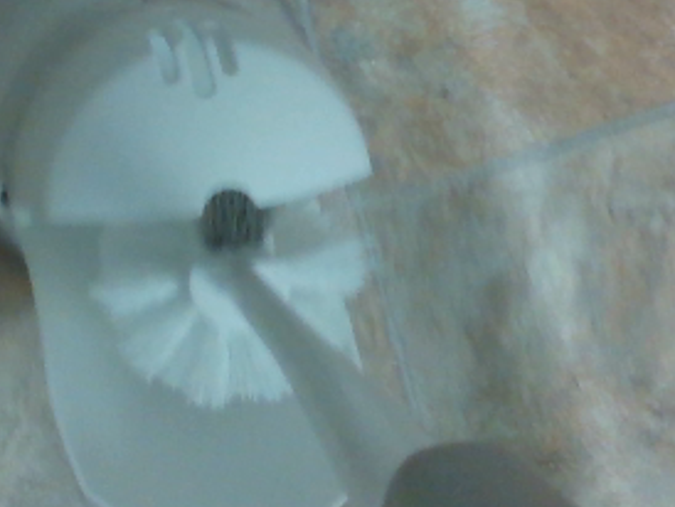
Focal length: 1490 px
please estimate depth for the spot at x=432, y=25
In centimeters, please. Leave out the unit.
55.4

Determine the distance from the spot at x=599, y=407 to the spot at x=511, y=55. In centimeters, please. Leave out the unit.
14.4

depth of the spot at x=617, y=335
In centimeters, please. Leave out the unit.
60.1

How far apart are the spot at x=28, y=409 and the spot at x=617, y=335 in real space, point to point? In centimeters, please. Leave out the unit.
22.8

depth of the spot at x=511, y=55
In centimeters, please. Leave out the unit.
56.4

